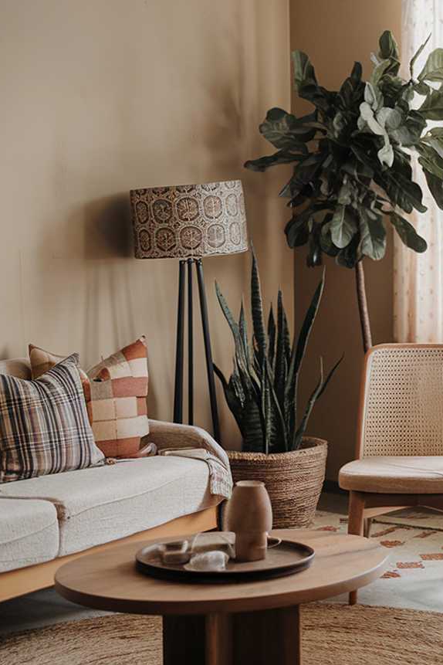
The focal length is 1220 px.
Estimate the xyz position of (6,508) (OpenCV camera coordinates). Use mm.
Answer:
(-649, 532, 3690)

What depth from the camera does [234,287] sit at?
5770 millimetres

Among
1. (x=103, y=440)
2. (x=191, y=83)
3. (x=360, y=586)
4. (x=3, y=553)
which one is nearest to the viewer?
(x=360, y=586)

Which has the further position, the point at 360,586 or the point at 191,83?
the point at 191,83

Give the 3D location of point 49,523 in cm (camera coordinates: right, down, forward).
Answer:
(-53, 58, 374)

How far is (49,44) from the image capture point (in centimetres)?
483

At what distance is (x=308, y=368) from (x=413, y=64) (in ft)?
5.22

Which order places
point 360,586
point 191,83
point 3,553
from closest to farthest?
point 360,586
point 3,553
point 191,83

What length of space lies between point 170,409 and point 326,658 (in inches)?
79.1

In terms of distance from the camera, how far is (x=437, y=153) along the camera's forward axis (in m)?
5.10

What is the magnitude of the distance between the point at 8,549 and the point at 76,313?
1521mm

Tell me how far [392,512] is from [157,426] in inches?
57.0

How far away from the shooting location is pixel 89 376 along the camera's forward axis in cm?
463

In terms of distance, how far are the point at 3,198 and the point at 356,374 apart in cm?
210

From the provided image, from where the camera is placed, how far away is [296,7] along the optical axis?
605 cm

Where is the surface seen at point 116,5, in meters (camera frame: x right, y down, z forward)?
(-0.43, -1.35, 5.13)

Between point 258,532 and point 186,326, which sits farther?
point 186,326

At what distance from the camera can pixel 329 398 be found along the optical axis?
6061 millimetres

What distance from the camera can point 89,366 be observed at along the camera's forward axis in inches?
197

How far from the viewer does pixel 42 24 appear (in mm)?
4790

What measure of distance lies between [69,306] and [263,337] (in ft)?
2.65

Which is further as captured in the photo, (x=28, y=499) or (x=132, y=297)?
(x=132, y=297)

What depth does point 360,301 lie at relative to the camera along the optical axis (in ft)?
18.0
